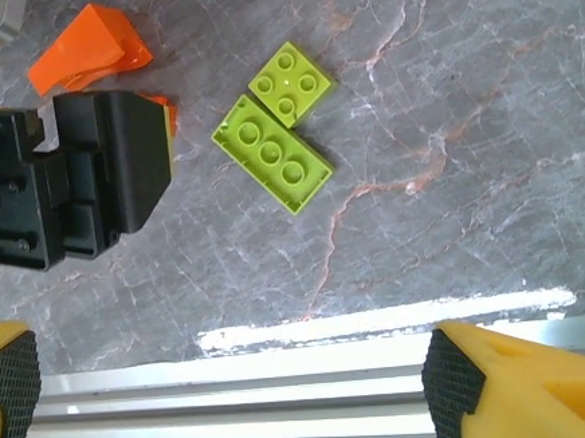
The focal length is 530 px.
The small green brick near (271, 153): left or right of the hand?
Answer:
right
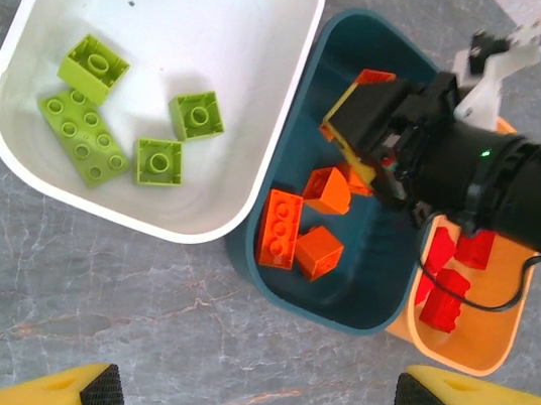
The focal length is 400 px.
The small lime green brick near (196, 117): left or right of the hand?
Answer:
left
